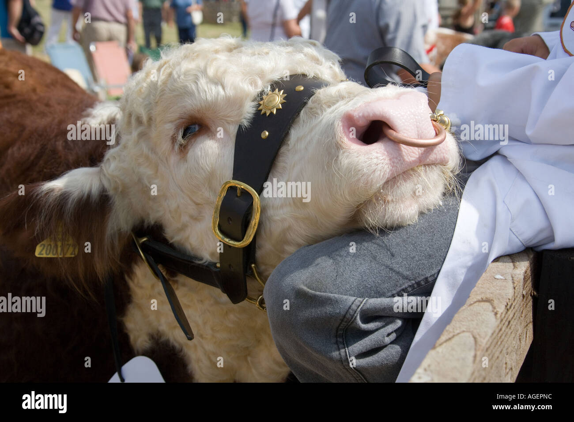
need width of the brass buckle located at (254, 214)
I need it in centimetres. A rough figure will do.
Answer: 5 cm
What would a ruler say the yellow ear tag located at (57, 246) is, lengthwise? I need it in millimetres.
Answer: 52 mm
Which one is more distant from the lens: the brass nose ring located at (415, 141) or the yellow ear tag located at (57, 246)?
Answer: the yellow ear tag
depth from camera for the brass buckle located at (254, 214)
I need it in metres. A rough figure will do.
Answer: 0.76 m
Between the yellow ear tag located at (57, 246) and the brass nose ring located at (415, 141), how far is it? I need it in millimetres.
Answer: 478 mm
